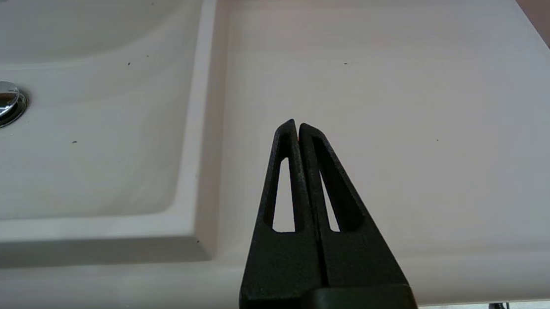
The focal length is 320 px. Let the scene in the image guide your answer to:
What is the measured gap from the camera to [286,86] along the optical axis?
0.34m

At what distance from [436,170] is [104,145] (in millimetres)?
345

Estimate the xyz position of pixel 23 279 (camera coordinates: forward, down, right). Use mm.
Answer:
(257, 100, -203)

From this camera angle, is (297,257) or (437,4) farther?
(437,4)

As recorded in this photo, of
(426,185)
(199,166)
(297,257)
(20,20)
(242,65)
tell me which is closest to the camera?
(297,257)

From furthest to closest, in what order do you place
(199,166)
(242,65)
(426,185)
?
1. (242,65)
2. (426,185)
3. (199,166)

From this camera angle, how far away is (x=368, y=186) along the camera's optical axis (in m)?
0.28

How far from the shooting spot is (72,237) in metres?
0.22

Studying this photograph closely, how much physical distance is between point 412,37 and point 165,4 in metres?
0.30

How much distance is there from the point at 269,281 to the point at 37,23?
49.5 centimetres

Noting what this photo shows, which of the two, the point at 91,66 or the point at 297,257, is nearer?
the point at 297,257

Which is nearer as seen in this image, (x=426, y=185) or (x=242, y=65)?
(x=426, y=185)

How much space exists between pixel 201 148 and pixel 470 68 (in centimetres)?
29.7

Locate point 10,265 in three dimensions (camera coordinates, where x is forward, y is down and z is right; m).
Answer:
(0.254, 0.088, -0.211)

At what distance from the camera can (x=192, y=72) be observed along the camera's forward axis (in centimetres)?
28.6

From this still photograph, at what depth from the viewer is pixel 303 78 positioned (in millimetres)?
342

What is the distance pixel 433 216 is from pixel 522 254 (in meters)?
0.07

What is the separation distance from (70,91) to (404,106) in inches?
16.19

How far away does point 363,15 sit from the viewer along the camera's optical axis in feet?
1.27

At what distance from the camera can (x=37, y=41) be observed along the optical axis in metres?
0.42

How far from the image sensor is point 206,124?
0.880ft

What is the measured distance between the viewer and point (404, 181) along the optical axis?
0.28 m

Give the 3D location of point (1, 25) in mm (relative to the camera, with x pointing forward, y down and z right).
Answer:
(408, -169, -357)
